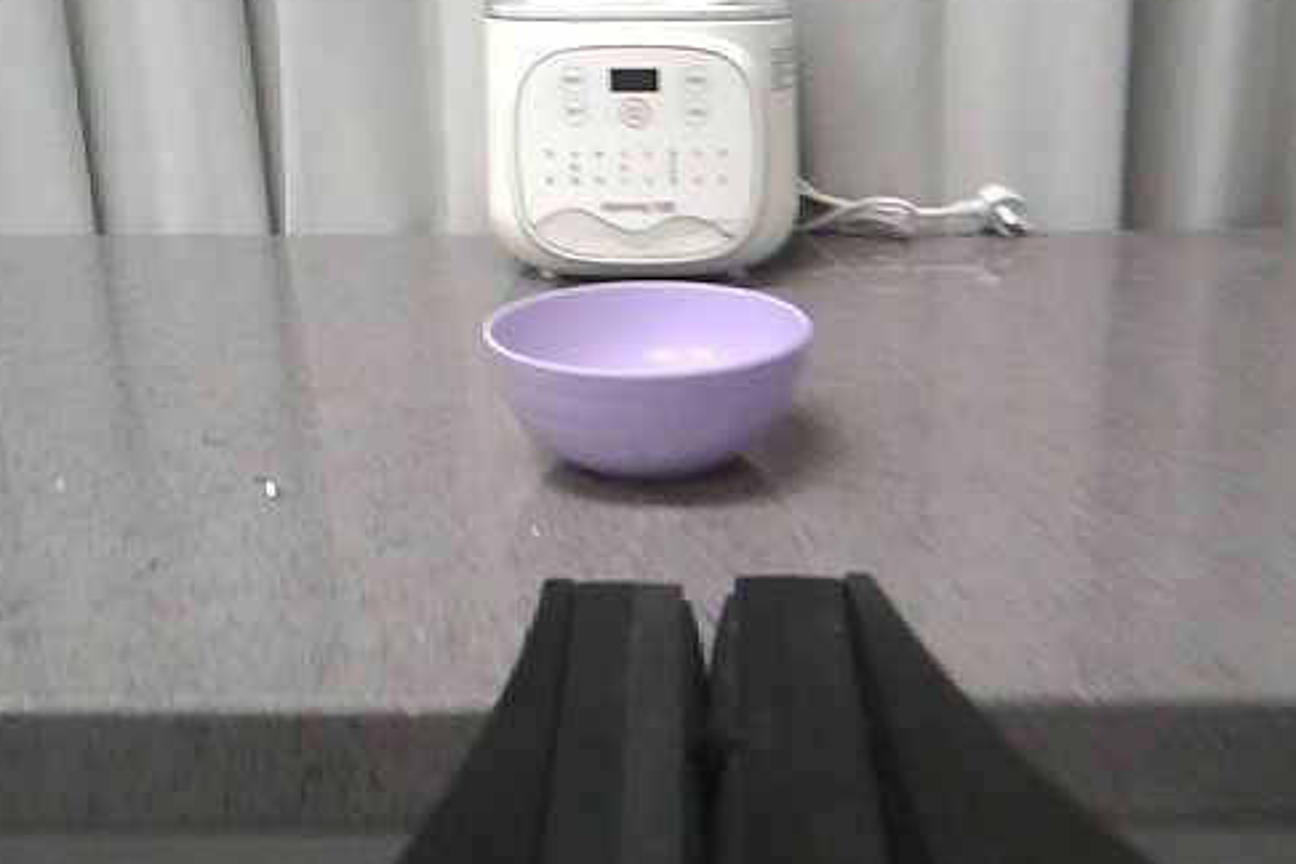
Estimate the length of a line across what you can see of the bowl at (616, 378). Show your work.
True span ≈ 11.5 cm
Opposite edges: (500, 378), (796, 378)
Apparent span = 796 − 500 = 296 px
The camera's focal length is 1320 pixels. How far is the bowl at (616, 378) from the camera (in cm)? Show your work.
Distance from the camera = focal length × true span ÷ apparent span = 1320 × 11.5 ÷ 296 = 51.3 cm
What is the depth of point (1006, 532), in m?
0.486
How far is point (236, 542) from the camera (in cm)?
48.4
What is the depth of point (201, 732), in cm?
38.2
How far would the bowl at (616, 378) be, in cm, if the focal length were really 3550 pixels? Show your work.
Distance from the camera = focal length × true span ÷ apparent span = 3550 × 11.5 ÷ 296 = 137.9 cm
